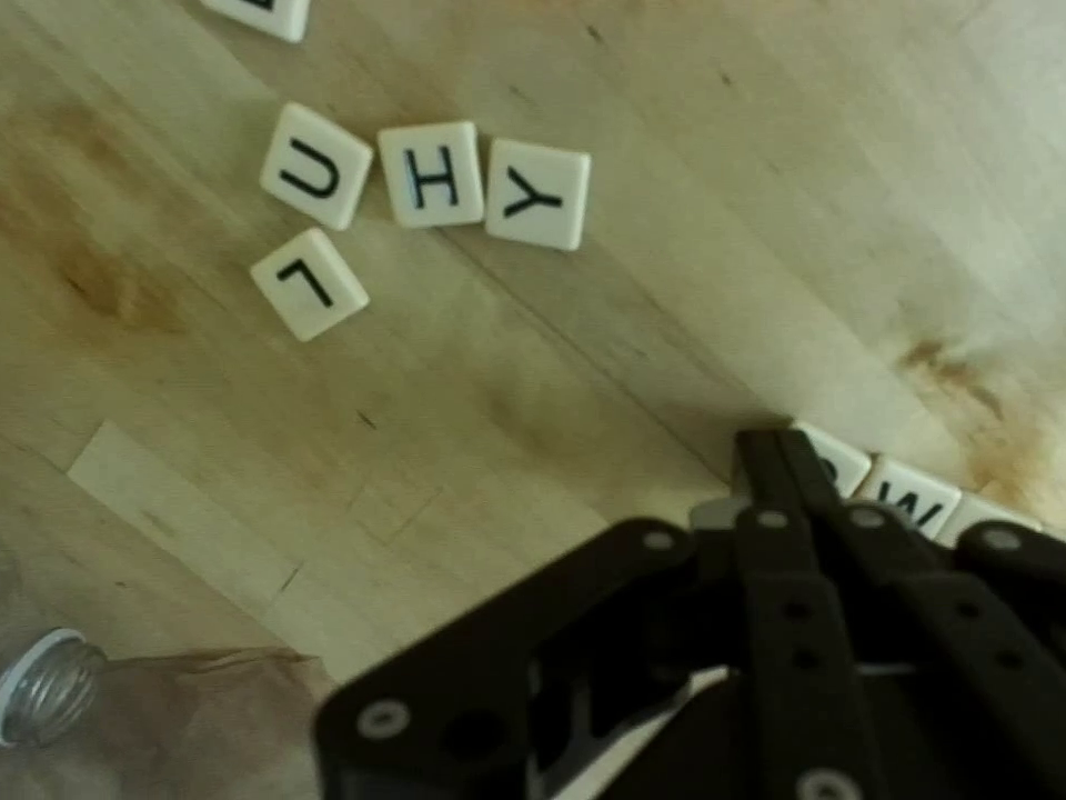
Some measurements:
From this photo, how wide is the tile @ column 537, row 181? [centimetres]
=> 1.9 cm
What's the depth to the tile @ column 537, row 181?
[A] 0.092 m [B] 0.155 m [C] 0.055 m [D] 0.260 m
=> [B] 0.155 m
